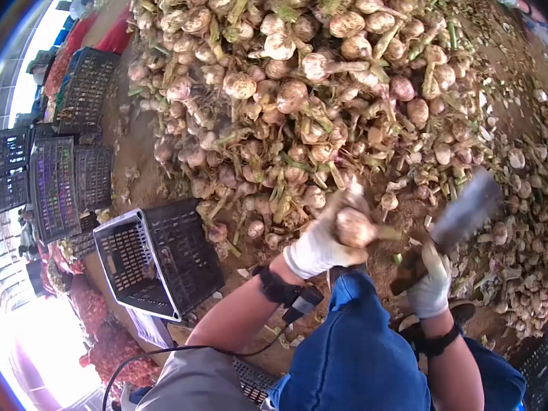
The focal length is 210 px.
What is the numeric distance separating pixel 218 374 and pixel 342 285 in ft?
0.89

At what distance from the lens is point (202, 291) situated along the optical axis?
525 millimetres

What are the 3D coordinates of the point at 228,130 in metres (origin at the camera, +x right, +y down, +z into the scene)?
(-0.098, -0.158, 0.418)

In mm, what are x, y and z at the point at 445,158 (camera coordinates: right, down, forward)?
(390, -114, 356)

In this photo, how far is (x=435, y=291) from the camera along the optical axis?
204 millimetres

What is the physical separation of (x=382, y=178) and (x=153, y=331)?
0.88 m

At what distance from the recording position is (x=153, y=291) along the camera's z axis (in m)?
0.64

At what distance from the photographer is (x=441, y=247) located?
22.5cm

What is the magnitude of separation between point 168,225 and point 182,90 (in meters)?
0.32

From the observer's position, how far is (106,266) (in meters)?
0.56

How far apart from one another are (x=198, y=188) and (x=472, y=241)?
0.76 meters

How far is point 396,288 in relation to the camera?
292 mm

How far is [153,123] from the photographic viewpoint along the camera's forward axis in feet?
1.82

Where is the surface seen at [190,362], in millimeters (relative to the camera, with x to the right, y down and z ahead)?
(-111, 198, 199)

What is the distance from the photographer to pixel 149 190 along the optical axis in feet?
2.31

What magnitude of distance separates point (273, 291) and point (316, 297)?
0.06 meters

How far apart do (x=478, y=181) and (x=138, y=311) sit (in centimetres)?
96.6

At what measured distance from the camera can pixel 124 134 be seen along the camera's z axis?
70.0cm
